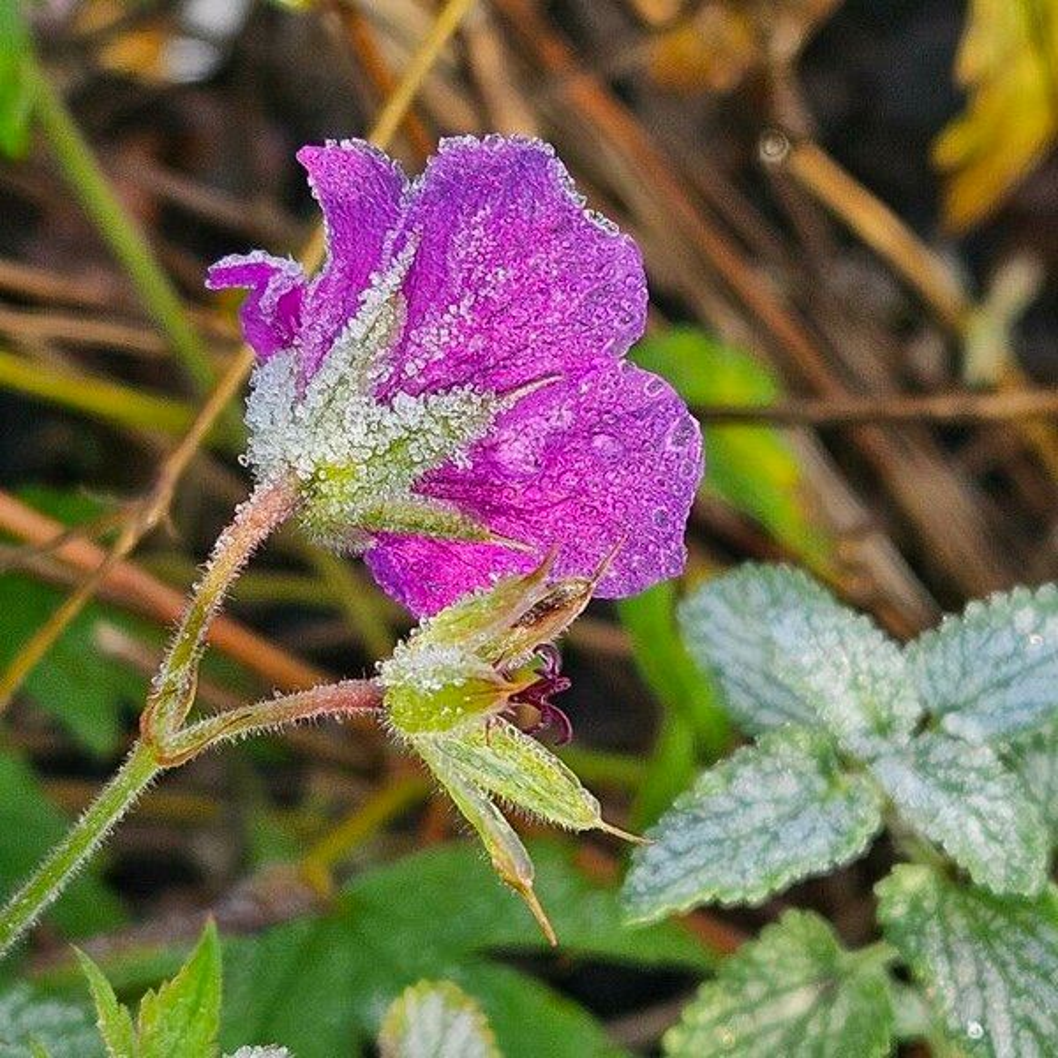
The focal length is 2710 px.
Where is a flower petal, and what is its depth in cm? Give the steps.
Location: (563, 492)
Edges: (376, 577), (697, 429)
Span in the image = sqrt((697 - 376)^2 + (577 - 429)^2) = 353 px
Actual span: about 2.2 cm
Distance from the camera = focal length * actual span / span in the image = 2710 * 2.2 / 353 = 16.9 cm
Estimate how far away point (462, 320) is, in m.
0.167
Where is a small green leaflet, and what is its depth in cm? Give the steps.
Location: (753, 827)
Edges: (623, 894), (863, 776)
Span in the image = sqrt((863 - 623)^2 + (894 - 776)^2) = 267 px
Actual span: about 1.8 cm
Distance from the camera = focal length * actual span / span in the image = 2710 * 1.8 / 267 = 18.3 cm
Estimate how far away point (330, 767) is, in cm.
26.1
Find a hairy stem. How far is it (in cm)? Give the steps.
Location: (207, 605)
Edges: (147, 739), (274, 482)
Span in the image = sqrt((274 - 147)^2 + (739 - 482)^2) = 287 px
Actual span: about 1.7 cm
Distance from the camera = focal length * actual span / span in the image = 2710 * 1.7 / 287 = 16.1 cm
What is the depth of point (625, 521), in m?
0.169
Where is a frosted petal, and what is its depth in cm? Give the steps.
Location: (512, 274)
Edges: (476, 140), (533, 379)
Span in the image = sqrt((533 - 476)^2 + (379 - 140)^2) = 246 px
Actual span: about 1.5 cm
Distance from the camera = focal length * actual span / span in the image = 2710 * 1.5 / 246 = 16.5 cm
